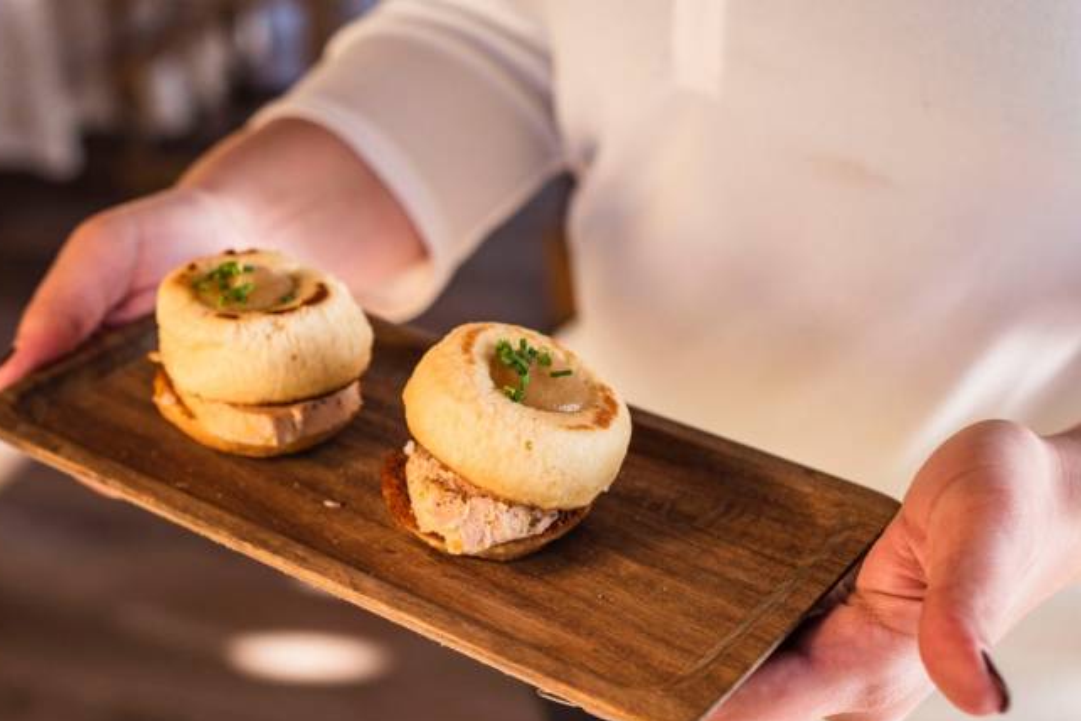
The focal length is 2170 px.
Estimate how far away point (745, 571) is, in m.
0.544
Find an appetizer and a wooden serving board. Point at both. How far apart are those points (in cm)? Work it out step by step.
Appetizer: pixel (502, 443), depth ≈ 54.7 cm
Wooden serving board: pixel (527, 617), depth ≈ 53.2 cm
Difference in the image plane ≈ 4.3 cm
Depth difference = 54.7 − 53.2 = 1.5 cm
Straight-line distance = √(difference in the image plane² + depth difference²) = √(4.3² + 1.5²) = 4.6 cm
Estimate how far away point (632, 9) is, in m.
0.594
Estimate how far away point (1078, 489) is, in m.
0.502
